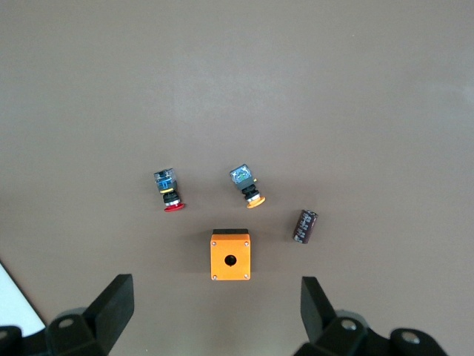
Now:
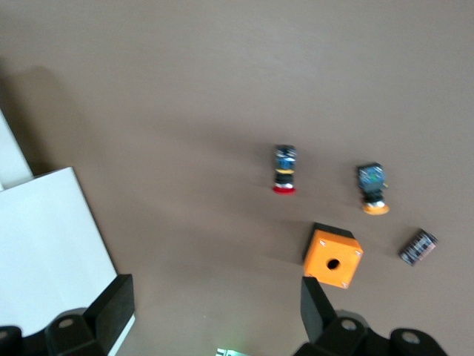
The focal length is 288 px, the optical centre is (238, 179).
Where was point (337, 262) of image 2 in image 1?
[233, 257]
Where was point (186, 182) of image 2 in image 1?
[92, 224]
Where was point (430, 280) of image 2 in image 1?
[330, 253]
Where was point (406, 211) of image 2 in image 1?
[284, 197]
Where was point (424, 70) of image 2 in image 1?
[252, 82]
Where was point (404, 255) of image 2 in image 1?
[296, 236]
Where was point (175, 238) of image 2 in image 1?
[97, 278]
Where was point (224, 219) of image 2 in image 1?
[135, 249]
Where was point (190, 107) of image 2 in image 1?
[77, 159]
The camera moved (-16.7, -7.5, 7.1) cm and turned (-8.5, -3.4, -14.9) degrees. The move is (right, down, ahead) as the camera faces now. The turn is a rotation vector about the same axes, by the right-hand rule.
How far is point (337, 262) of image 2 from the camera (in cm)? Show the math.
Same point in image 1: (233, 257)
Lens distortion: small
Corrected for the turn = (233, 257) rotated by (8.5, 3.4, 14.9) degrees = (236, 211)
Disparity in x = 236 − 337 = -101 px
Pixels from centre = 236 − 238 = -2 px
Depth = (focal length × move right − pixels from centre × move ahead) ÷ disparity = (288 × (-16.7) − (-2) × 7.1) ÷ (-101) = (-4809.6 − (-14.2)) ÷ (-101) = -4795.4 ÷ (-101) = 47.5 cm
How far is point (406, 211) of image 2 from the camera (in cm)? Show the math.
Same point in image 1: (284, 197)
Lens distortion: small
Corrected for the turn = (284, 197) rotated by (8.5, 3.4, 14.9) degrees = (301, 168)
Disparity in x = 301 − 406 = -105 px
Pixels from centre = 301 − 238 = 63 px
Depth = (focal length × move right − pixels from centre × move ahead) ÷ disparity = (288 × (-16.7) − 63 × 7.1) ÷ (-105) = (-4809.6 − 447.3) ÷ (-105) = -5256.9 ÷ (-105) = 50.1 cm
